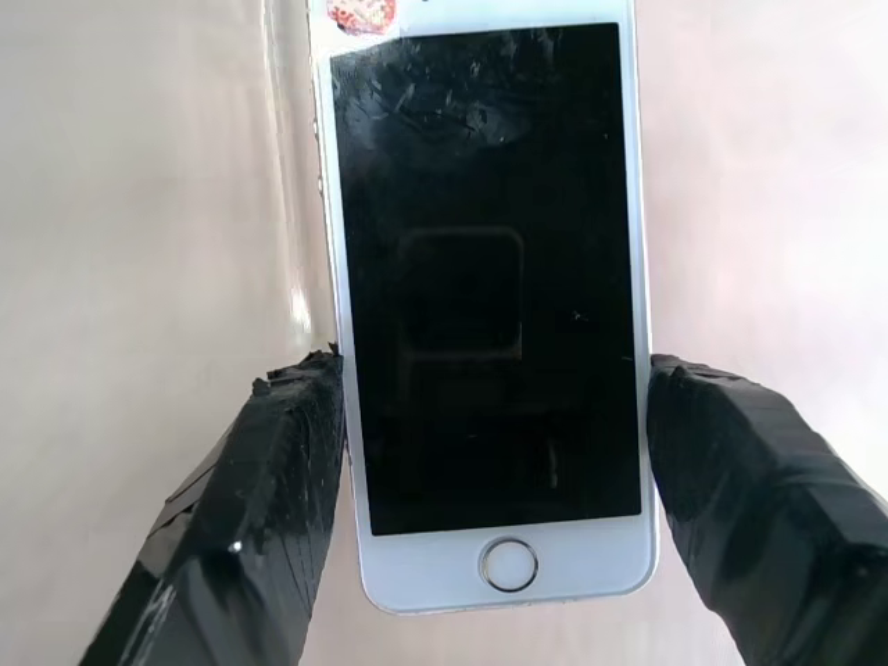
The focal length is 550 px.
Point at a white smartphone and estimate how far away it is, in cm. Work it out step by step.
Pixel: (482, 160)
Opposite edges: (337, 310), (643, 295)
Span in pixels = sqrt((643 - 337)**2 + (310 - 295)**2) = 306 px
Actual span ~ 5.0 cm
Depth = focal length * actual span / span in pixels = 550 * 5.0 / 306 = 9.0 cm
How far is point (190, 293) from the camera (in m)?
0.117
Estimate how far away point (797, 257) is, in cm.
12.9
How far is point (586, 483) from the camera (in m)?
0.091
